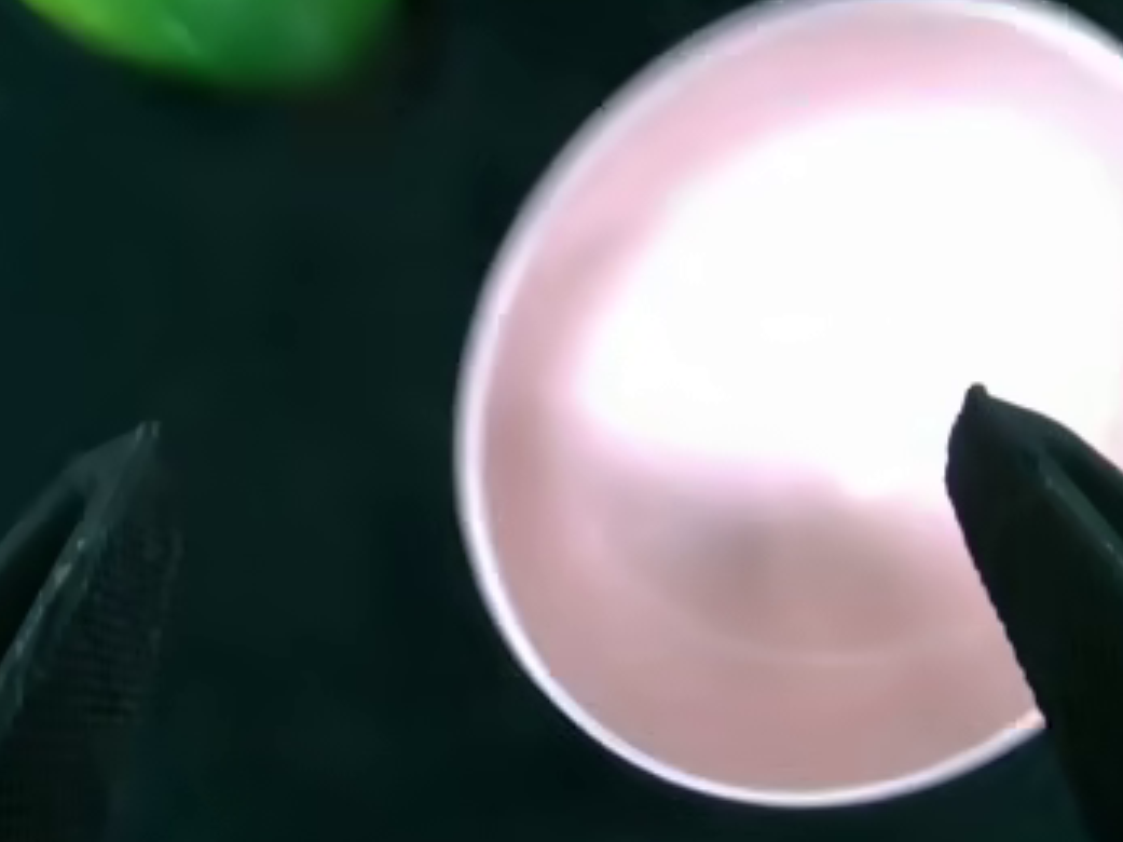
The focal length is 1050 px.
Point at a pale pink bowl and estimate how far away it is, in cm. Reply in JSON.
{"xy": [881, 208], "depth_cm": 22.4}
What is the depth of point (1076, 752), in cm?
9.5
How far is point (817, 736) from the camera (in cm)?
22.2
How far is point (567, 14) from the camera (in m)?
0.225
